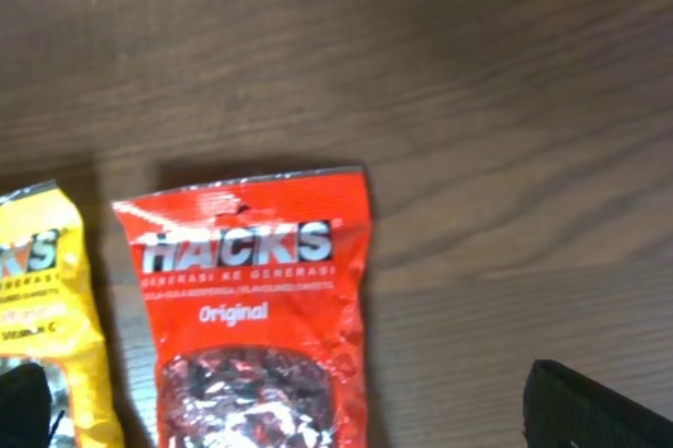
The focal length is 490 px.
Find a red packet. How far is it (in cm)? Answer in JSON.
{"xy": [248, 245], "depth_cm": 21.8}
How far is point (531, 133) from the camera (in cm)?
22.1
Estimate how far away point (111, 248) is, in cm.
24.8
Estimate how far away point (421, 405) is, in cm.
23.1
